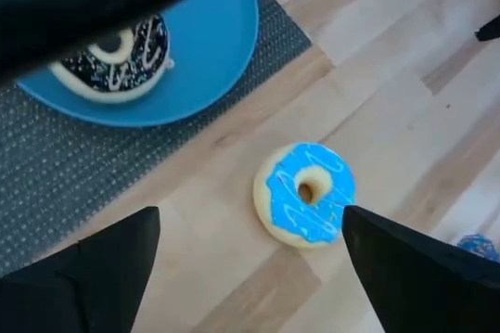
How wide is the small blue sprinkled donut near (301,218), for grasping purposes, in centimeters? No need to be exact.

8 cm

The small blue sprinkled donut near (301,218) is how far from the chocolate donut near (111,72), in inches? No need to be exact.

6 in

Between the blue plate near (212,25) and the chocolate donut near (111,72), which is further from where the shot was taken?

The blue plate

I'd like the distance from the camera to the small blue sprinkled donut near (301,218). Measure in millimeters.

218 mm

